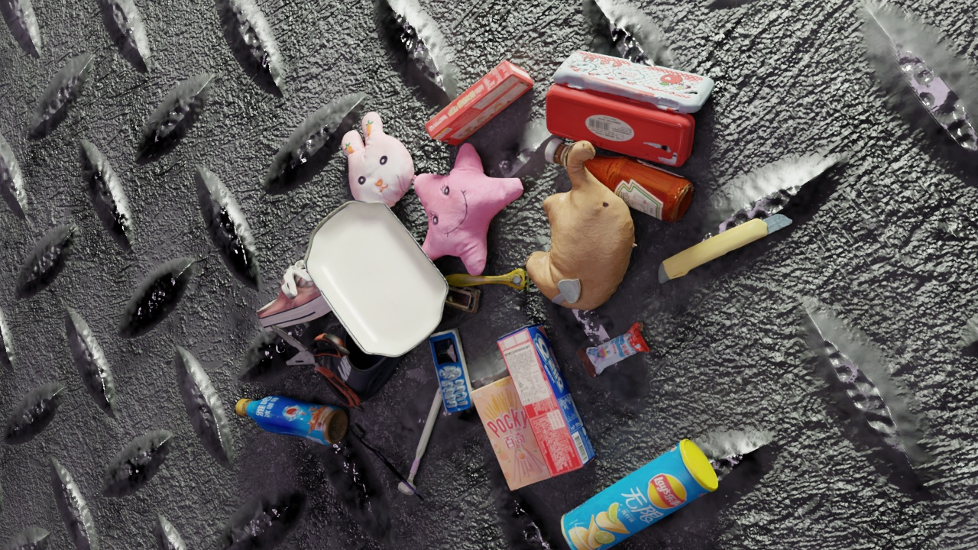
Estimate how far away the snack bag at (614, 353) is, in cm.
95.8
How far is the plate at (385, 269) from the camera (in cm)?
105.1
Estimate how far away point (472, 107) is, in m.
0.992
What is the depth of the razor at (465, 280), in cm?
102.8
